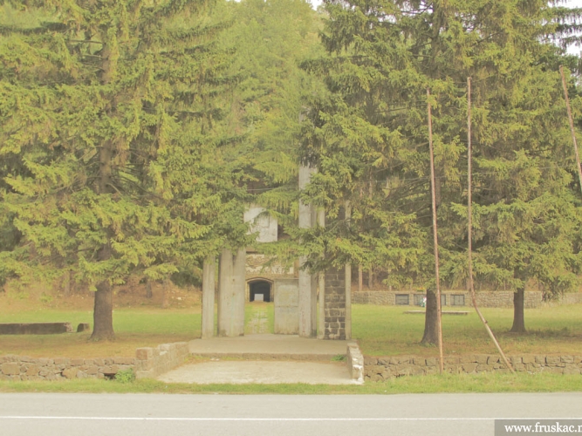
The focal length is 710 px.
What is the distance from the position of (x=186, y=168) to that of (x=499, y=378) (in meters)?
9.55

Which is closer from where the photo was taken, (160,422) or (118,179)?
(160,422)

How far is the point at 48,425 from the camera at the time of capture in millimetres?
8224

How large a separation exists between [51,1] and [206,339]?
10396 mm

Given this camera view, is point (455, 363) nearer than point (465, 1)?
Yes

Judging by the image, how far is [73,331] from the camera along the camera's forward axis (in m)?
26.8

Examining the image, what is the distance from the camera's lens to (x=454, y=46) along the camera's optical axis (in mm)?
17793

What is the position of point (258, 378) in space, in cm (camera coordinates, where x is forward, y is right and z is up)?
(1405, -64, -320)

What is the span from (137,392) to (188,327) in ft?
52.6

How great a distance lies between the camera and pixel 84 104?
713 inches

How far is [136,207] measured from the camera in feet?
59.3

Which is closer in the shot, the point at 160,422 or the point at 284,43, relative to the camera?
the point at 160,422

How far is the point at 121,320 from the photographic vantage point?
1309 inches

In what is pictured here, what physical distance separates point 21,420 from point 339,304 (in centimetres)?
1315

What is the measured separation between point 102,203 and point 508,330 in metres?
14.8

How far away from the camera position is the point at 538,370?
15239 mm

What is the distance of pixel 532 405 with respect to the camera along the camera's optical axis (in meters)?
10.1

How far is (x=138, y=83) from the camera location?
18.2 m

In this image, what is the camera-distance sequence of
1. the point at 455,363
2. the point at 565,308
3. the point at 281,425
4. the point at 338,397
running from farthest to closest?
the point at 565,308, the point at 455,363, the point at 338,397, the point at 281,425

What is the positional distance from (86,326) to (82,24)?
12.5 metres

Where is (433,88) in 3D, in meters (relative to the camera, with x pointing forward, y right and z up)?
(17.85, 3.55, 3.24)

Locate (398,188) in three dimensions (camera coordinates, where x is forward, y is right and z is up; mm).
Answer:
(19702, 2963, 809)

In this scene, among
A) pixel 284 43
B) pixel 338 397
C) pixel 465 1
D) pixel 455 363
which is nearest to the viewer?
pixel 338 397
